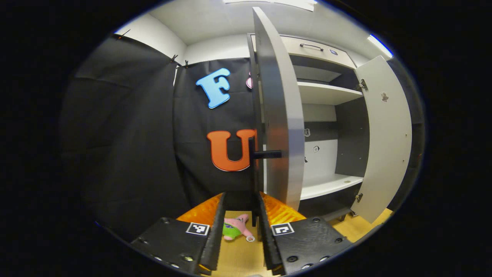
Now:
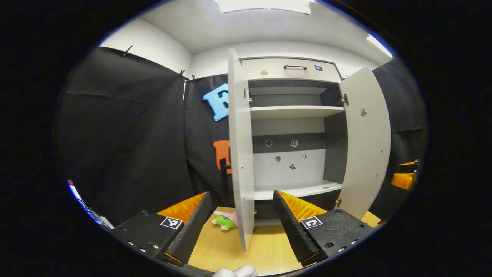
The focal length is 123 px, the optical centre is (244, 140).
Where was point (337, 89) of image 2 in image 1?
[352, 75]
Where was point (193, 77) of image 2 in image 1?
[187, 62]
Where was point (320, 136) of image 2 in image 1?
[332, 125]
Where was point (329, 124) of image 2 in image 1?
[341, 112]
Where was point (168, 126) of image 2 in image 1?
[154, 114]
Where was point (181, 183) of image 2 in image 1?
[170, 184]
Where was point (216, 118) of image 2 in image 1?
[211, 106]
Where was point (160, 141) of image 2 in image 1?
[144, 132]
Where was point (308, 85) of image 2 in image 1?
[325, 67]
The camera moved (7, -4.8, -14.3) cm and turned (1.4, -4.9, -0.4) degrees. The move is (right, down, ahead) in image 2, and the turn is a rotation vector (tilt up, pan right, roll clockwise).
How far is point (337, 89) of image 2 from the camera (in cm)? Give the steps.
Match in image 1: (352, 75)
Lens distortion: too large to triangulate
Depth by eye ≈ 42.7 cm
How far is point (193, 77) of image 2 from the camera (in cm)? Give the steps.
Match in image 1: (187, 62)
Lens distortion: too large to triangulate
Depth by eye ≈ 95.7 cm
